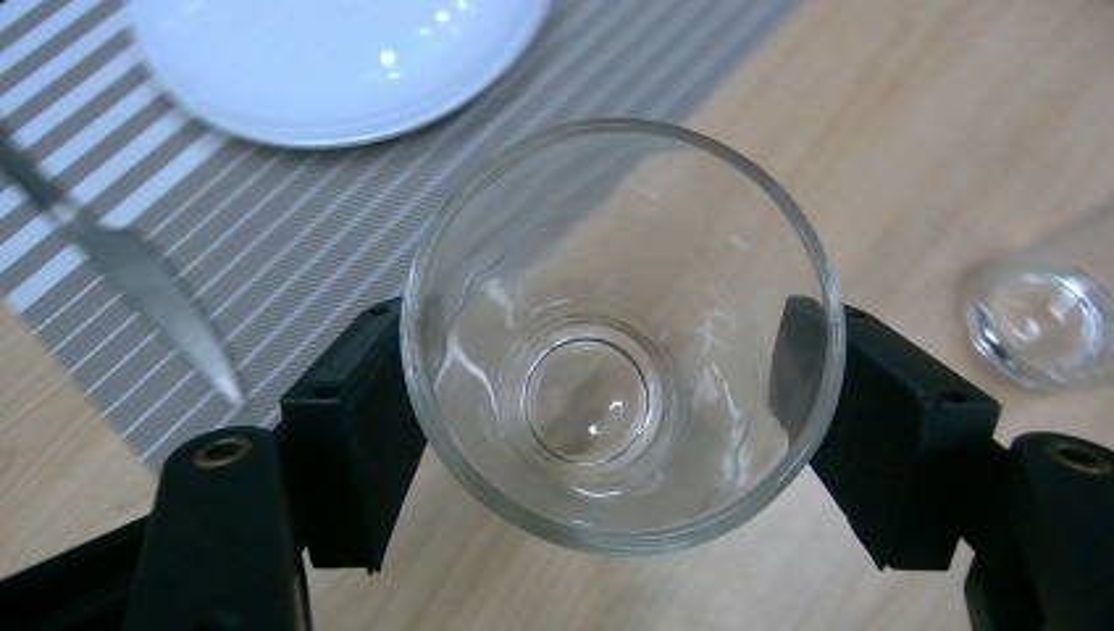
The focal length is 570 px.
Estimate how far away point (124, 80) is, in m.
0.272
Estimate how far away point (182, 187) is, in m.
0.256
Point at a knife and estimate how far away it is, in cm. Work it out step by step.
Position in the image: (124, 264)
Edge pixels: (108, 278), (143, 242)
Size in pixels = sqrt((143 - 108)^2 + (278 - 242)^2) = 50 px
Physical size ≈ 2.1 cm
Depth = focal length * physical size / size in pixels = 570 * 2.1 / 50 = 23.9 cm
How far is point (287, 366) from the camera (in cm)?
23.2
